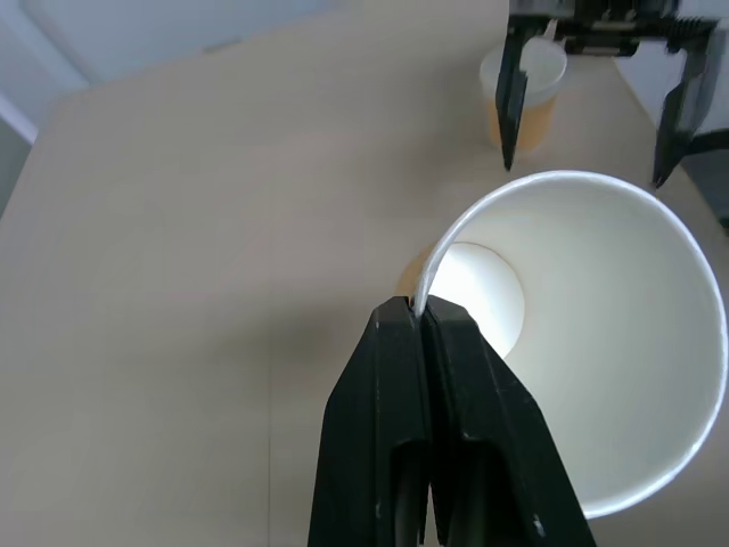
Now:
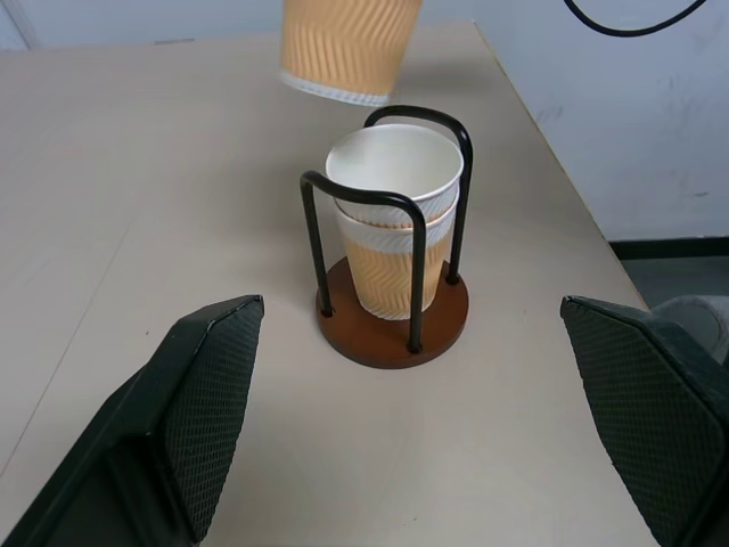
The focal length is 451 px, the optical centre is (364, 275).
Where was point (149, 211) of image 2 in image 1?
[274, 279]
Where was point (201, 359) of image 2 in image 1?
on the gripper
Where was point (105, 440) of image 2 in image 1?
on the gripper
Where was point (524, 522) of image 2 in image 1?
out of view
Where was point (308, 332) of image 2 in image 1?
hidden
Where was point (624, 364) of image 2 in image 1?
on the gripper
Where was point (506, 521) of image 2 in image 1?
out of view
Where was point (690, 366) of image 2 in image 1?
on the gripper
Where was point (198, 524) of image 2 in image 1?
on the gripper
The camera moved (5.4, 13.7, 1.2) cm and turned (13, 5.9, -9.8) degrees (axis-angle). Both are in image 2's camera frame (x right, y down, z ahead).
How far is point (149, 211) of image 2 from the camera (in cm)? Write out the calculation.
In image 1: (274, 279)
Lens distortion: small
Corrected for the turn = (274, 279) rotated by (-13, -5.9, 9.8) degrees = (213, 364)
Parallax in y = 364 - 211 = 153 px
Pixels from centre = 364 - 275 = 89 px
Depth = (focal length × move down - pixels from centre × move ahead) / parallax = (451 × 13.7 - 89 × 1.2) / 153 = (6178.7 - 106.8) / 153 = 6071.9 / 153 = 39.7 cm
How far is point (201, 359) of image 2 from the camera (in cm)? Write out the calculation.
In image 1: it moves with the camera, so can't triangulate
Estimated depth ≈ 7.0 cm
